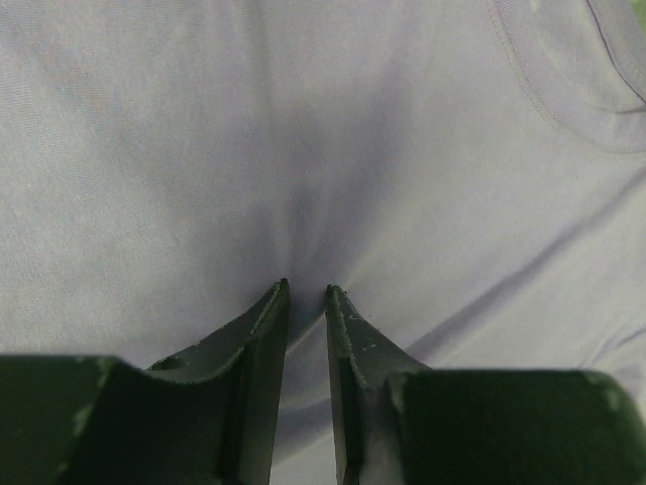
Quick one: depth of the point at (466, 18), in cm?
~17.0cm
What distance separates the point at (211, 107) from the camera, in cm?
~13.5cm
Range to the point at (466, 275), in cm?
~18.7cm
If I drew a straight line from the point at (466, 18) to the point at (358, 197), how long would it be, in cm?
~9.3cm
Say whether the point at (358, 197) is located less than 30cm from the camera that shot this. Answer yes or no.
Yes
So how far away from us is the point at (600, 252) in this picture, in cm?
~22.1cm
